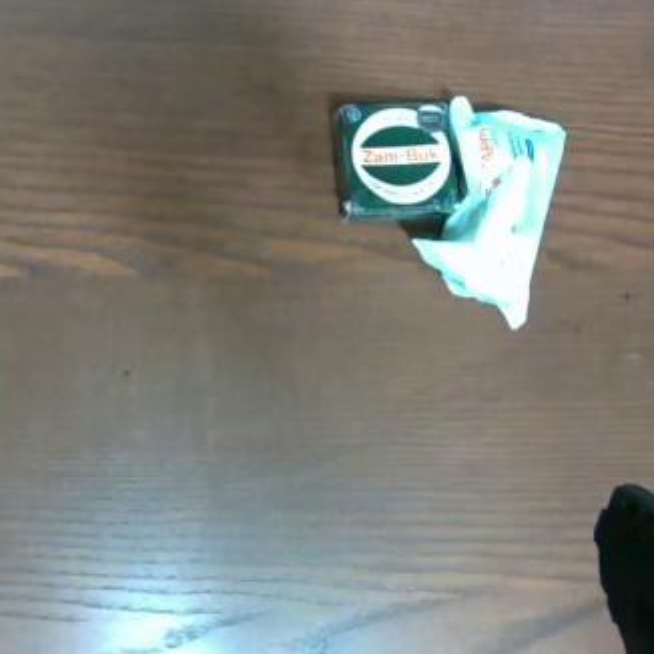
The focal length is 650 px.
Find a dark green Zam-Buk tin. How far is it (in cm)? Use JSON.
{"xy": [400, 175], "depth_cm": 36.1}
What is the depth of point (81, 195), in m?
0.367
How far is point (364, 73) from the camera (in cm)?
39.6
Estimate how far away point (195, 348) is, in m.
0.360
